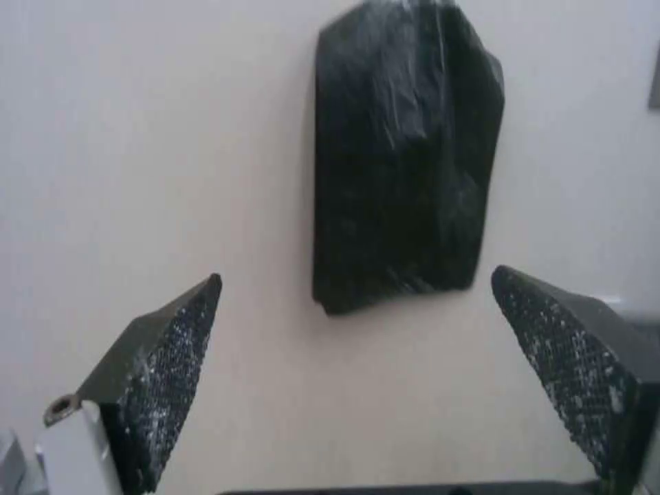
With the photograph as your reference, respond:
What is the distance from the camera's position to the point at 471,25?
494mm

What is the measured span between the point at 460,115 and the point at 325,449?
46.6 cm

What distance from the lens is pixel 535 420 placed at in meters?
0.688

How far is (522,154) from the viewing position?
56.2cm

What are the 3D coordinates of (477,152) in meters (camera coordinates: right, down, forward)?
(0.235, -0.118, 0.530)

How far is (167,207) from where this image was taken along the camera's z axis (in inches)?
17.26

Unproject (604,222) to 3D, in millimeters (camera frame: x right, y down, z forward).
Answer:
(524, -42, 632)

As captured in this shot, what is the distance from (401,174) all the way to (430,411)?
34.7 cm

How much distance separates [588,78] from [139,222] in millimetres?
725

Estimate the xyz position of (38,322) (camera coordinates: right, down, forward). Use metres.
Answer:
(-0.377, 0.068, 0.431)

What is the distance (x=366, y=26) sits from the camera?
447 millimetres

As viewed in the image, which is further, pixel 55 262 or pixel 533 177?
pixel 533 177

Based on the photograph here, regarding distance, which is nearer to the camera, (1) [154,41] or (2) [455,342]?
(1) [154,41]

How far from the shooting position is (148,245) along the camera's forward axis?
1.453 feet

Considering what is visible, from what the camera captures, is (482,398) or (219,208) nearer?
(219,208)

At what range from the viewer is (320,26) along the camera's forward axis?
448 millimetres

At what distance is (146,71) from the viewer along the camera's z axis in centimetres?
40.2

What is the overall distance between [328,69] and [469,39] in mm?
220

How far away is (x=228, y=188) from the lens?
0.454 m

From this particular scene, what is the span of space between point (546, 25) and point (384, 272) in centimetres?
39.7

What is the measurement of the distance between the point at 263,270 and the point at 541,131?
1.612 feet
